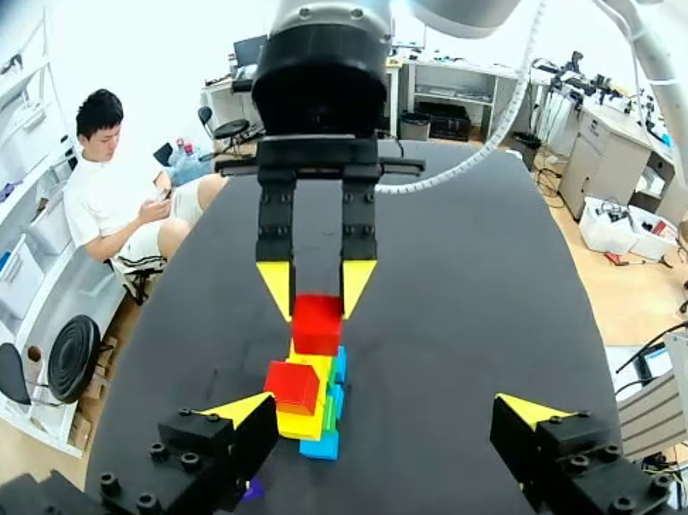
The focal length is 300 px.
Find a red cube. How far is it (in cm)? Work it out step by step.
Pixel: (317, 311)
Edge pixels: (315, 353), (317, 294)
Span in pixels = √((317 - 315)² + (353 - 294)²) = 59 px
Actual span ≈ 3.9 cm
Depth = focal length · actual span / span in pixels = 300 · 3.9 / 59 = 19.8 cm
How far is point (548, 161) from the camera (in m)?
2.29
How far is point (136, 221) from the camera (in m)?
0.88
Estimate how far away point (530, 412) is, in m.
0.08
